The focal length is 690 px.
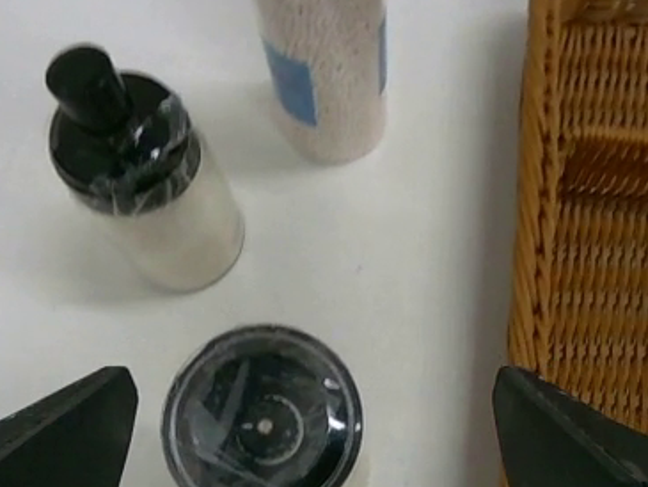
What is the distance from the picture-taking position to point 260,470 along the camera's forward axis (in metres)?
0.203

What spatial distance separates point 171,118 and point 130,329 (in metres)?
0.132

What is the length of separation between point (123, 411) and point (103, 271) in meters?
0.249

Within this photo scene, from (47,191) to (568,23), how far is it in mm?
313

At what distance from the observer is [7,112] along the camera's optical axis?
0.426 metres

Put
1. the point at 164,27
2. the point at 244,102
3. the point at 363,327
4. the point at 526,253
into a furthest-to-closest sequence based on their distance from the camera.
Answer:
the point at 164,27
the point at 244,102
the point at 363,327
the point at 526,253

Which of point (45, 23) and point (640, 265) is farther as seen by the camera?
point (45, 23)

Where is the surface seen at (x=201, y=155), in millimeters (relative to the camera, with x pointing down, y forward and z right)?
(-37, 304, -53)

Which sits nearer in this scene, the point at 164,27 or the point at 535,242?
the point at 535,242

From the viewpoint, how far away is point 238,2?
445 millimetres

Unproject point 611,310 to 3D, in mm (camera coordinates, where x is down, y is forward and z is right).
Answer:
(33, 339, 143)

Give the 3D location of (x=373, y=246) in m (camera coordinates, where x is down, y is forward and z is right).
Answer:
(0.002, 0.372, 0.027)

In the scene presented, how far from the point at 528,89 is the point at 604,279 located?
0.334 feet

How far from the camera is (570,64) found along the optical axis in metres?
0.398

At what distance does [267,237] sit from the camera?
37.9cm

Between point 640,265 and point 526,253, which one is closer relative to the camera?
point 526,253

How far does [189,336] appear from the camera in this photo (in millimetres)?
360

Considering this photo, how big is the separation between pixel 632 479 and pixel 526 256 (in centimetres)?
22.4

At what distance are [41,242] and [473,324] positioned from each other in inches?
9.45

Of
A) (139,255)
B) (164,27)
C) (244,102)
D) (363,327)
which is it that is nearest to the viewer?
(139,255)

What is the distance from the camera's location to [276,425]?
20.7 cm

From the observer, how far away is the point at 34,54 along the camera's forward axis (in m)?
0.442

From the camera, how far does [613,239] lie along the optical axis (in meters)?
0.353
